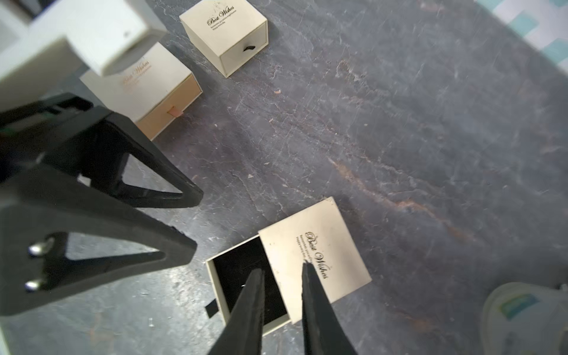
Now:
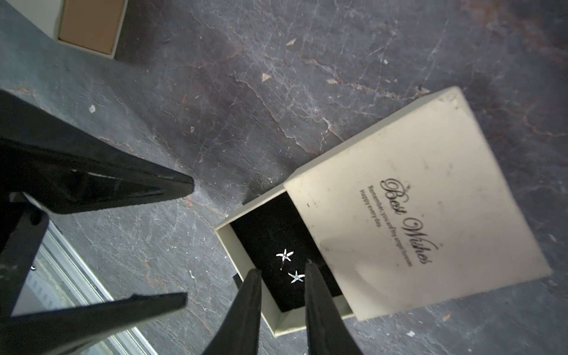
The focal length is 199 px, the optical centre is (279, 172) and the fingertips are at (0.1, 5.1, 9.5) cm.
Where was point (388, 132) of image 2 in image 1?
[308, 210]
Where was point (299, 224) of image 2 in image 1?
[260, 261]
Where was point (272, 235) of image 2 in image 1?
[241, 270]
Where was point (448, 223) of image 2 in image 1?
[333, 255]
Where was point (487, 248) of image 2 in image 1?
[348, 268]
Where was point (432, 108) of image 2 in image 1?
[324, 203]
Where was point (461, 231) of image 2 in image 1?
[338, 259]
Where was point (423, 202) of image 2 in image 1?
[323, 244]
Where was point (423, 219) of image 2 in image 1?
[323, 253]
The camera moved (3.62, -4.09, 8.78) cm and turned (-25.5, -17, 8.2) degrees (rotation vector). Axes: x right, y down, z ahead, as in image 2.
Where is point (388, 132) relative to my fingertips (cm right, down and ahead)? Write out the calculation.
Match in image 1: (308, 210)
Lens distortion: small, but non-square pixels can throw off triangulation
Estimated depth ≈ 8.3 cm
Right of the camera = (x - centre x) × depth / focal length = (388 - 279) × 8.3 / 199 = 4.5 cm
Down from the camera = (y - centre y) × depth / focal length = (132 - 172) × 8.3 / 199 = -1.7 cm
Offset = (right, down, depth) - fingertips = (4.5, -1.7, 8.3) - (0.1, 5.1, 9.5) = (4.4, -6.8, -1.2) cm
Would closing now pinch that exact spot? no
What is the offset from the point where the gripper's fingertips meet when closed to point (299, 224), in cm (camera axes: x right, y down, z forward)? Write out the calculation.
Match in image 1: (260, 261)
Lens distortion: small
With the camera's turn undone = (260, 261) rotated by (25.5, 17, -8.2) degrees = (325, 165)
Parallax in y = 165 - 224 = -59 px
Pixels from centre = 165 - 172 = -7 px
Depth = (focal length × move down - pixels from centre × move ahead) / parallax = (199 × (-4.09) - (-7) × 8.78) / (-59) = (-813.91 - (-61.46)) / (-59) = -752.45 / (-59) = 12.8 cm
Right of the camera ≈ 1.2 cm
Down from the camera ≈ 3.1 cm
Offset = (right, down, depth) - fingertips = (1.2, 3.1, 12.8) - (0.1, 5.1, 9.5) = (1.1, -2.0, 3.3) cm
Would closing now pinch that exact spot? no
